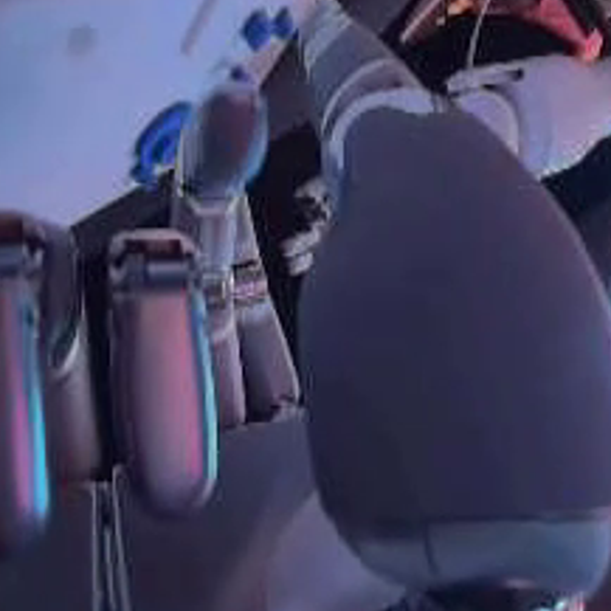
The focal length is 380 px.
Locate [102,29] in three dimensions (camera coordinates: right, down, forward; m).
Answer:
(-0.103, -0.105, 0.149)

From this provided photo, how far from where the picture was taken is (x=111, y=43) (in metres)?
0.163

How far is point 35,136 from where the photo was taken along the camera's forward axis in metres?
0.168

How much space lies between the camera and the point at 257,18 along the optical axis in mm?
241

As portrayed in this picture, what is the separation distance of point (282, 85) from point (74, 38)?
33.7 cm

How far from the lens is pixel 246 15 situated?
242 mm

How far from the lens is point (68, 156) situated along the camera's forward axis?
0.701 feet

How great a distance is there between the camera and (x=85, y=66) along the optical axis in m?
0.160

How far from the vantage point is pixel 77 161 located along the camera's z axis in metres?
0.229

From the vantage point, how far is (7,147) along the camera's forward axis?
0.504 feet

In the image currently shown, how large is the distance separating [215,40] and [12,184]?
0.541 feet

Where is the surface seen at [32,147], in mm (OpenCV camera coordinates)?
(-157, -63, 173)

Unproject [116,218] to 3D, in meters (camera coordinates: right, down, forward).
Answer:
(-0.210, -0.070, 0.384)

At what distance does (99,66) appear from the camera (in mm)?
169
